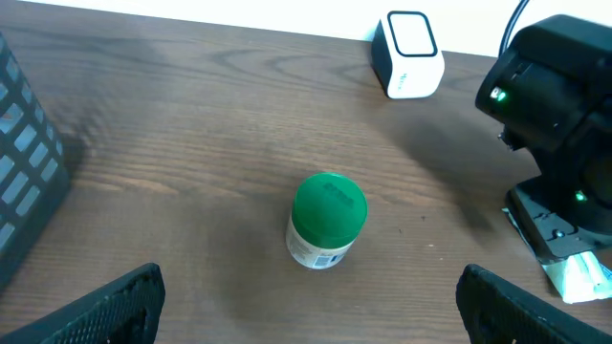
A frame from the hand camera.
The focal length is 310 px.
how far r the fingers from the green-capped bottle at pixel column 325, row 219
(in cm) Roughly is fine. Spell it out.

Seventeen centimetres

